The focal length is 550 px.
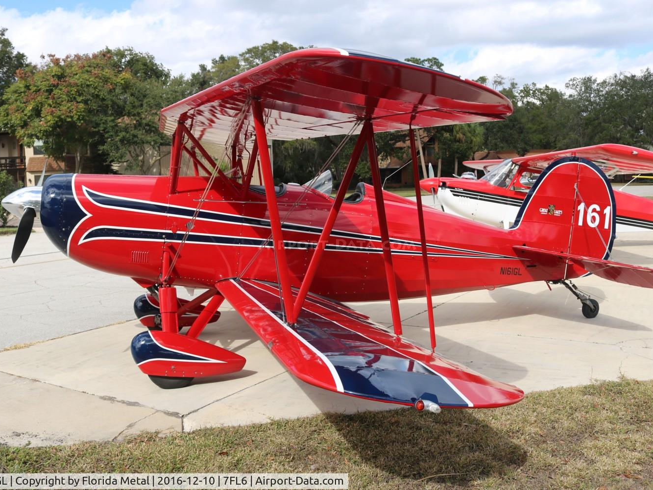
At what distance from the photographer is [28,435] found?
4.09 metres

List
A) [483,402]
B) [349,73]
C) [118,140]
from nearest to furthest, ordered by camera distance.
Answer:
[483,402], [349,73], [118,140]

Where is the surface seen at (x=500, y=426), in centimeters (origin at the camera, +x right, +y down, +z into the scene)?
(132, 137, 416)

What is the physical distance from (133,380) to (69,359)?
1.02 m

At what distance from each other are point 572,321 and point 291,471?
5.33m

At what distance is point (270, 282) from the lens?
590 cm

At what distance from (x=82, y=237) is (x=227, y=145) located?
1.81 meters

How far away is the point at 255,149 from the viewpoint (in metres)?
6.11

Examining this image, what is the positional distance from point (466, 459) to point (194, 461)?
1.81 meters

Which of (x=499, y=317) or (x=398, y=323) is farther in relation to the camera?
(x=499, y=317)

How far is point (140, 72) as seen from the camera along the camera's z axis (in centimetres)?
4250

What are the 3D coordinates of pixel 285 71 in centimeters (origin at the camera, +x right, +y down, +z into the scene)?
(-27, -114, 364)

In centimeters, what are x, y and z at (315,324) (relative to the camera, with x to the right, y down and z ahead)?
(-9, 64, 446)

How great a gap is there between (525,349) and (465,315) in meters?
1.66

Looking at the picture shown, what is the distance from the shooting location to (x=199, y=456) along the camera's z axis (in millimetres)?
3732

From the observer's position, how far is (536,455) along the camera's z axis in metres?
3.72

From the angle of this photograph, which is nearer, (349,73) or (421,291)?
(349,73)

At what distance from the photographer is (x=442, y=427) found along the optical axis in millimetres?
4156

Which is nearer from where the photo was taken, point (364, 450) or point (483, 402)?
point (483, 402)

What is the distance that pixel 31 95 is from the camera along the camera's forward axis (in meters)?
32.0

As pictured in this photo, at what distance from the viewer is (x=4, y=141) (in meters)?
44.2

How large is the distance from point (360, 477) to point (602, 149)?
985 centimetres

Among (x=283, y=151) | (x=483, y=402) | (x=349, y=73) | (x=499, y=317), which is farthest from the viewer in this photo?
(x=283, y=151)
